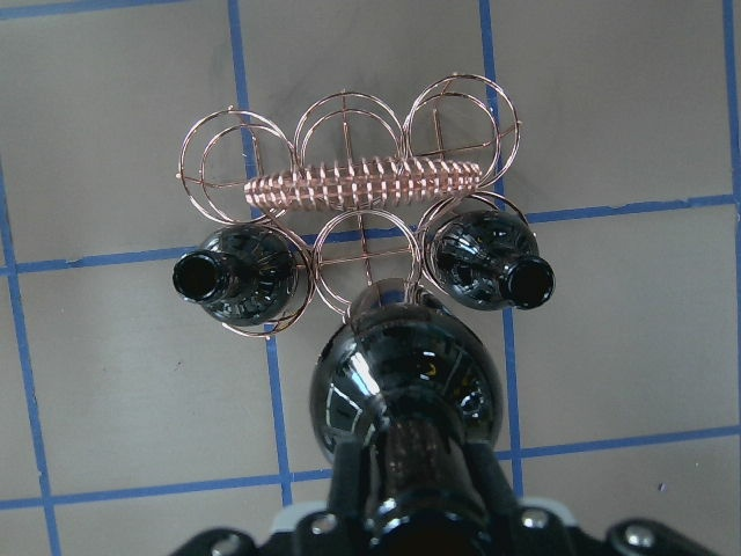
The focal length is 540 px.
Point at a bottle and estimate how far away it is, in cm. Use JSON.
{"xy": [240, 275], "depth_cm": 29.6}
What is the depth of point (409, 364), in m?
0.176
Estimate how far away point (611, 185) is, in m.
0.526
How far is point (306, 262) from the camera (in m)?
0.450
